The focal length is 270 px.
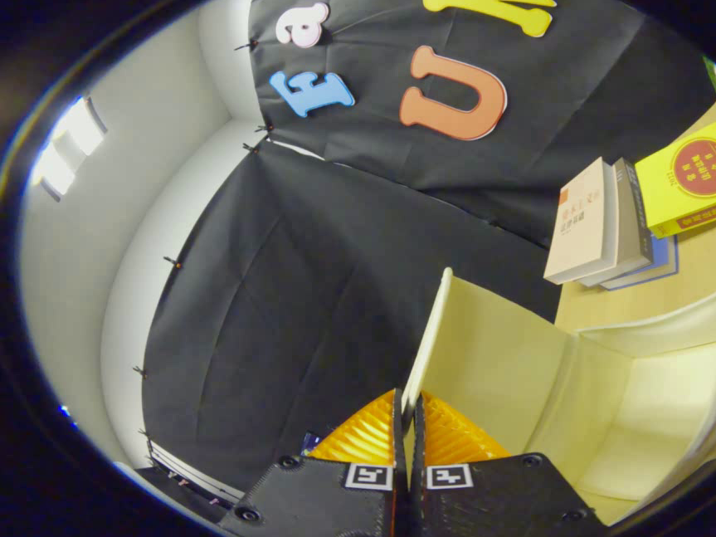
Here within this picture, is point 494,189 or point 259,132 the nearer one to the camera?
point 494,189

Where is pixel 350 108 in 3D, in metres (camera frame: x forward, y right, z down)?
(0.831, -0.069, -0.681)

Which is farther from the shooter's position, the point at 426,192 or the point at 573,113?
the point at 426,192

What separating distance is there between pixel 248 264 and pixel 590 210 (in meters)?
1.110

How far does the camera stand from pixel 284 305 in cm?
98.1

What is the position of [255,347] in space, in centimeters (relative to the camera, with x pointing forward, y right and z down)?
(92.3, -40.2, 33.0)

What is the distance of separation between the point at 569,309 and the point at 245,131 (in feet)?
8.255

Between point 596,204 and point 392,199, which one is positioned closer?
point 596,204

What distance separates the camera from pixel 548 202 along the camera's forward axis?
0.680 metres

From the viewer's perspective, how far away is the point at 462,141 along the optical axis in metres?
0.701

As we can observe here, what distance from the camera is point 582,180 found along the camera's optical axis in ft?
1.320

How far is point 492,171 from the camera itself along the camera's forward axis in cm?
73.0

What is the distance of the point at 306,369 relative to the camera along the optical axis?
914 millimetres

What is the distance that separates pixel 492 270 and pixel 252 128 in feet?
7.252

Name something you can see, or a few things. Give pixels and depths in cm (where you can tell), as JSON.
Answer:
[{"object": "lid", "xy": [490, 360]}, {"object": "open storage box", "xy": [652, 385]}, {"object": "yellow book", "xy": [702, 178]}, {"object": "booth wall", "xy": [345, 285], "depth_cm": 100.0}]

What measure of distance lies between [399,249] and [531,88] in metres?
0.765

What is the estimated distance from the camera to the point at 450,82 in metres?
0.527

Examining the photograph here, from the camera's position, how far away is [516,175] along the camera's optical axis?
2.235 ft
